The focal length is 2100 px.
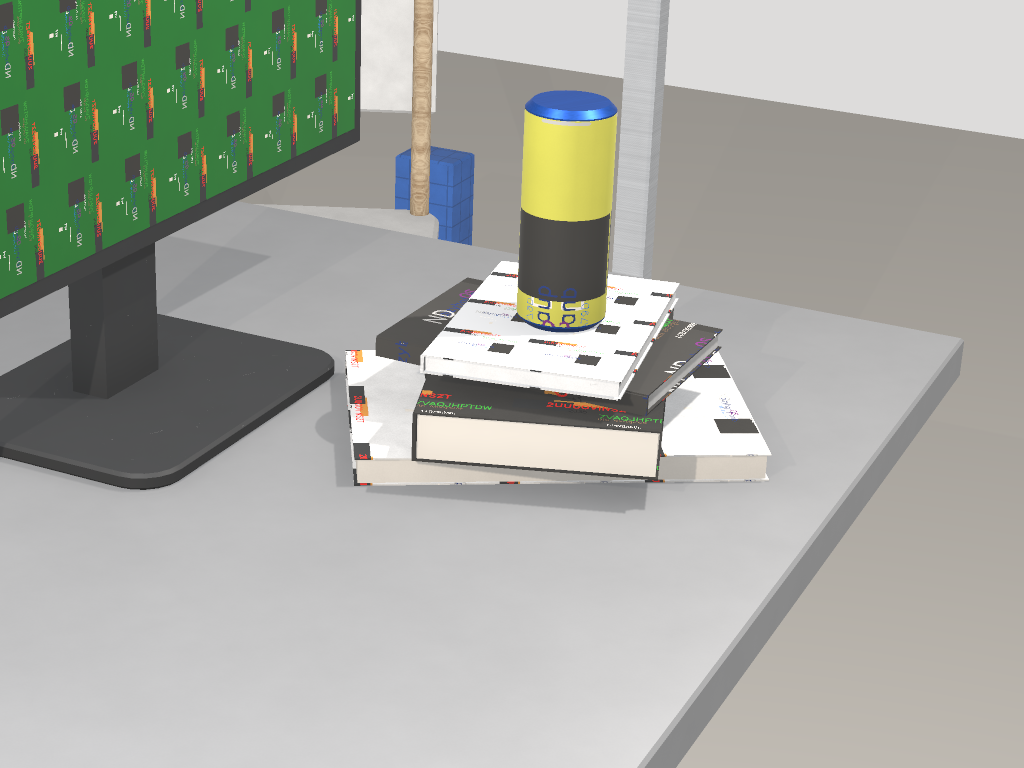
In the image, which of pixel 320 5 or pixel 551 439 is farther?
pixel 320 5

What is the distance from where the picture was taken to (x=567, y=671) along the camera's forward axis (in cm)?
101.4

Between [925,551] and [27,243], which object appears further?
[925,551]

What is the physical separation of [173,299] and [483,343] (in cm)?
33.1

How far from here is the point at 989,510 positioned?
3.302 m

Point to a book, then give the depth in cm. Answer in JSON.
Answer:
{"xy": [549, 356], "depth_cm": 119.7}

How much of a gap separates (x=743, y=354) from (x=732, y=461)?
0.200m

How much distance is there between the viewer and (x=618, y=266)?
3567 millimetres

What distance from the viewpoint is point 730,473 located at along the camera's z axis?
1218 millimetres

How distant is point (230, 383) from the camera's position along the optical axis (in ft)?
4.263

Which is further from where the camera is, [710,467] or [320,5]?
[320,5]

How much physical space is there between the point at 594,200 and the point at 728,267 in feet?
10.305

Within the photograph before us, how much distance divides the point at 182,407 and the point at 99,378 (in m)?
0.054

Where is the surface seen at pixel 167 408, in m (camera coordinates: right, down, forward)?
(-0.207, 0.015, 1.260)

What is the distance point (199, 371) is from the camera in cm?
131.5

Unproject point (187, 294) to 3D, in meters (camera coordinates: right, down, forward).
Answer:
(-0.227, -0.063, 1.468)

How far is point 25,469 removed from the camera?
3.932 feet

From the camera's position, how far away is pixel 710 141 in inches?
203.45
